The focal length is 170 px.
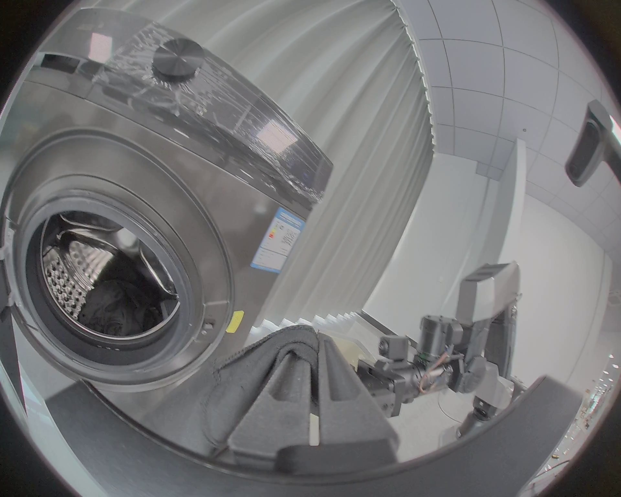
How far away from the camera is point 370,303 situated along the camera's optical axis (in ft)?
7.758

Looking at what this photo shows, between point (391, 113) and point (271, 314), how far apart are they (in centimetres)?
172.0

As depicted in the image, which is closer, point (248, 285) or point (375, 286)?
point (248, 285)

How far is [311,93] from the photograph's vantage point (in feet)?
1.900

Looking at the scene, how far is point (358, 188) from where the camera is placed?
1084 millimetres

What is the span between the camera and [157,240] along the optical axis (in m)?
0.166

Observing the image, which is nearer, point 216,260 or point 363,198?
point 216,260

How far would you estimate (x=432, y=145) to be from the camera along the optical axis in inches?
78.37

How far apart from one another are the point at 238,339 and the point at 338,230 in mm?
925

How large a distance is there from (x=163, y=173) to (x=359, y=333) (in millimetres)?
2047

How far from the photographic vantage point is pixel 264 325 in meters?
1.044

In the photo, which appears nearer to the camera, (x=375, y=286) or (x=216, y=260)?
(x=216, y=260)

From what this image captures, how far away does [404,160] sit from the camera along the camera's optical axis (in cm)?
141.2

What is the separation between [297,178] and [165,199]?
0.186m

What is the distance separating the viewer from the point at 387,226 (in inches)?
66.02

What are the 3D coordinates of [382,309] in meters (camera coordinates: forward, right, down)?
(2.250, 1.040, 0.898)

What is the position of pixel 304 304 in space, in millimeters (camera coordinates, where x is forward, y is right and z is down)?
(1247, -46, 430)
